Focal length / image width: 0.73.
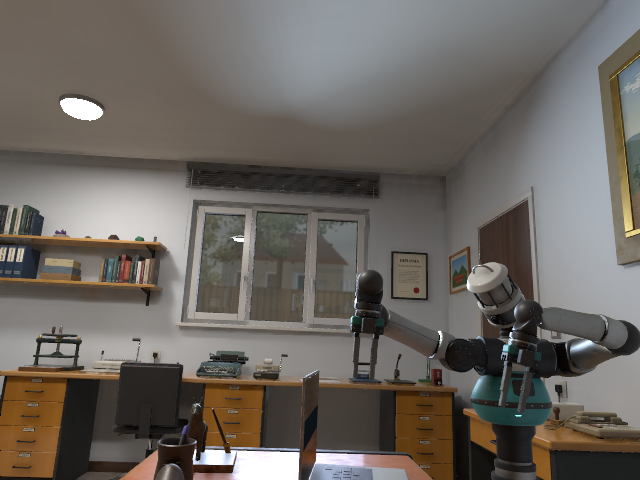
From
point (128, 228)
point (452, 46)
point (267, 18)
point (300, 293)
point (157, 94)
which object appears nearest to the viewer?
point (267, 18)

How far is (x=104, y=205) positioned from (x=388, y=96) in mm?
2745

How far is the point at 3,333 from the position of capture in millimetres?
3986

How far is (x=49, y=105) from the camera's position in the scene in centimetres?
344.8

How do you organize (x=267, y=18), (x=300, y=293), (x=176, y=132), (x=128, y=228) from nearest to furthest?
(x=267, y=18)
(x=176, y=132)
(x=128, y=228)
(x=300, y=293)

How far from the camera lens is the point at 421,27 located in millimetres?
2447

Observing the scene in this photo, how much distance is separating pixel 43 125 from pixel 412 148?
3002mm

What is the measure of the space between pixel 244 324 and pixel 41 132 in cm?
234.5

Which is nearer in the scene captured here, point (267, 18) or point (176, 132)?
point (267, 18)

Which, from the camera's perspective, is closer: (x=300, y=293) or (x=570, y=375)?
(x=570, y=375)

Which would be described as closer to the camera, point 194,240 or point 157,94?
point 157,94

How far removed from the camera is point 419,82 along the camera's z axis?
2953mm

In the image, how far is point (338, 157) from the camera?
418.1 cm

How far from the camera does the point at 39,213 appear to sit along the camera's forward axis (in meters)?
4.223

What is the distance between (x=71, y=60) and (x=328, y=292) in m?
3.932

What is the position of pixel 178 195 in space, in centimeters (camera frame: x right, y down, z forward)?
(-130.3, -41.0, 433.5)

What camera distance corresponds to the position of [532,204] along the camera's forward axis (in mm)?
2806

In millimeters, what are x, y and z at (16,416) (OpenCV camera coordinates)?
(-2143, 1246, 3324)

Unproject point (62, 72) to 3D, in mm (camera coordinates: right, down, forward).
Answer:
(-1644, -1070, 3007)

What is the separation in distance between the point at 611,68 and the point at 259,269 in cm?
455.3

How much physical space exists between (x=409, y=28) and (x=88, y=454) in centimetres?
389.2

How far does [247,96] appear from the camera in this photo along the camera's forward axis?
10.521 feet

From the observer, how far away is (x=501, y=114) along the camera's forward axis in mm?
3308
